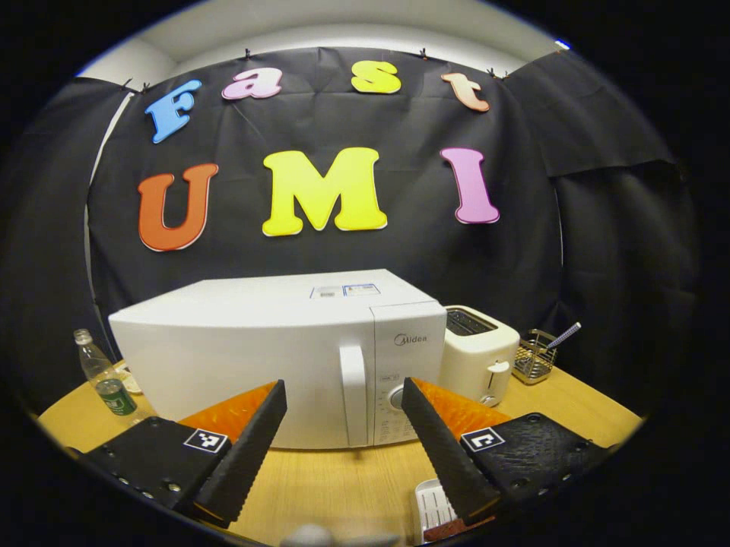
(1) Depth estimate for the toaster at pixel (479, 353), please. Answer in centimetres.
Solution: The camera is 27.2 centimetres from the toaster at pixel (479, 353).
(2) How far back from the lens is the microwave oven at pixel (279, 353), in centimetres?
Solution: That's 19.4 centimetres.
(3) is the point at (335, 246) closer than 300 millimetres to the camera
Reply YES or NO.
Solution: NO
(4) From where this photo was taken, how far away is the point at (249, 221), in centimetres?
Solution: The camera is 60.3 centimetres from the point at (249, 221).
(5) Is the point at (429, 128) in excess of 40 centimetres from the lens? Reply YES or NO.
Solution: YES
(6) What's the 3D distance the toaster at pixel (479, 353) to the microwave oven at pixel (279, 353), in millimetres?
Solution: Around 239 millimetres, point to point.
